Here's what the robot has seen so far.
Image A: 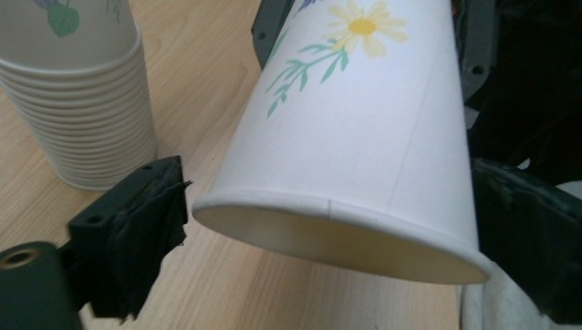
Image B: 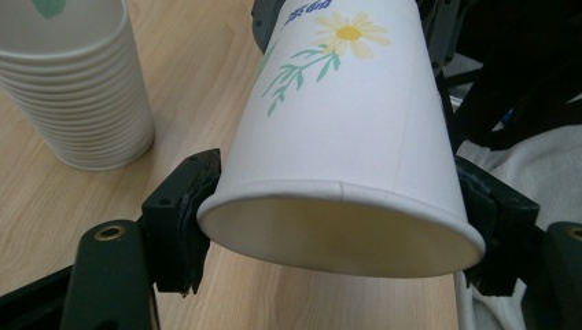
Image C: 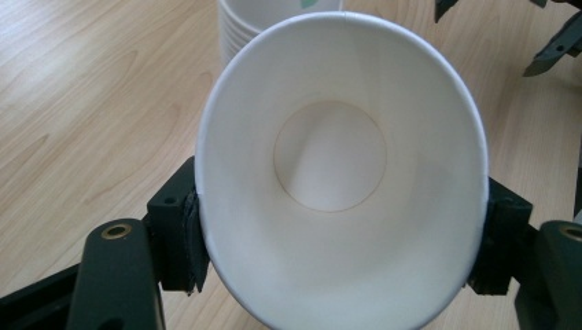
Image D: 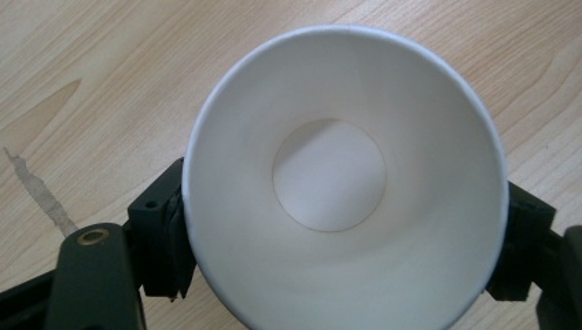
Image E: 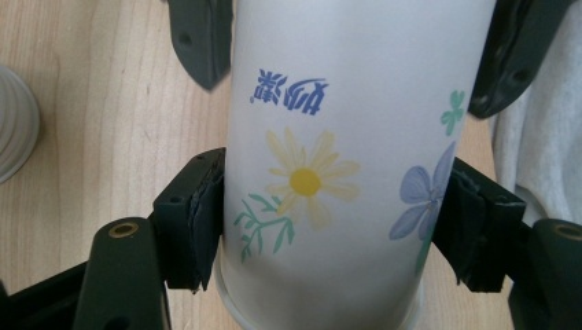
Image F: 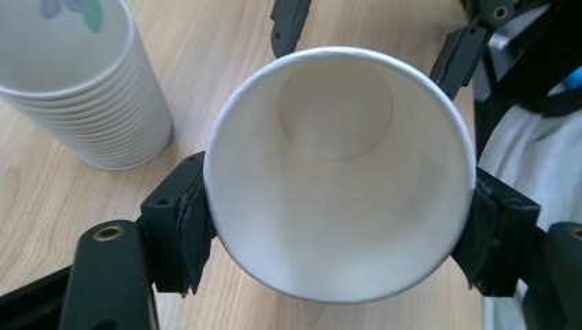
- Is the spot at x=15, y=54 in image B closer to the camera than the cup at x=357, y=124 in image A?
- no
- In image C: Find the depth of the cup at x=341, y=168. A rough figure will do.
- 13 cm
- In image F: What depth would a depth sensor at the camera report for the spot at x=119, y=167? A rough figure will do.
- 21 cm
